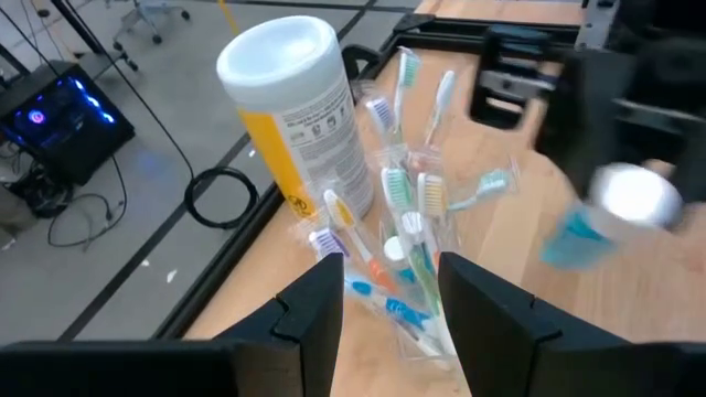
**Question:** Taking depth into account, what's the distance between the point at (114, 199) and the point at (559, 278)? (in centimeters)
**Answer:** Somewhere around 213.7 centimeters.

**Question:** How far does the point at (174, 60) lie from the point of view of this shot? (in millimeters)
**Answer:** Close to 2707 millimeters.

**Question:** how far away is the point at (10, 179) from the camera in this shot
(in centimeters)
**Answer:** I'd say 198.1 centimeters.

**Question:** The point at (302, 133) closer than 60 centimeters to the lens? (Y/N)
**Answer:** Y

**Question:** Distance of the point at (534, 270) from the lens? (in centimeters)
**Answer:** Approximately 35.4 centimeters.

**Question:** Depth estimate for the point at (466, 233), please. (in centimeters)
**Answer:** Its depth is about 39.5 centimeters.

